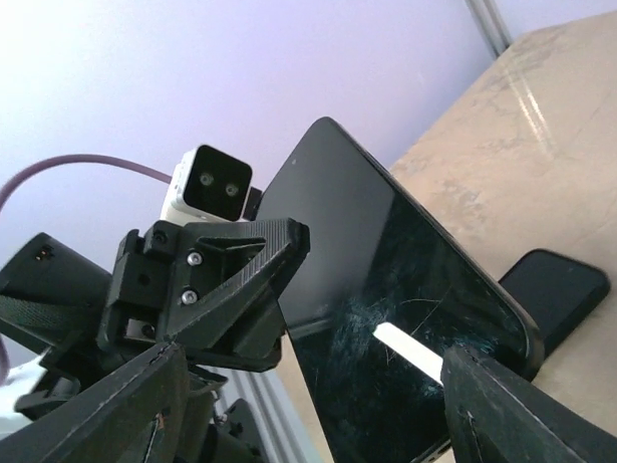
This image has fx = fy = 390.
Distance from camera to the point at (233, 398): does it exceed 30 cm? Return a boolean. true
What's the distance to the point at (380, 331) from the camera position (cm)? 11.8 cm
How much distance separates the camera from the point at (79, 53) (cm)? 51.9 cm
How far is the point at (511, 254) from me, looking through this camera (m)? 0.382 m
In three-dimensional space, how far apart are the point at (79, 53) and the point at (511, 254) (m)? 0.583 m
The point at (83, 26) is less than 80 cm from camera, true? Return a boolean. true
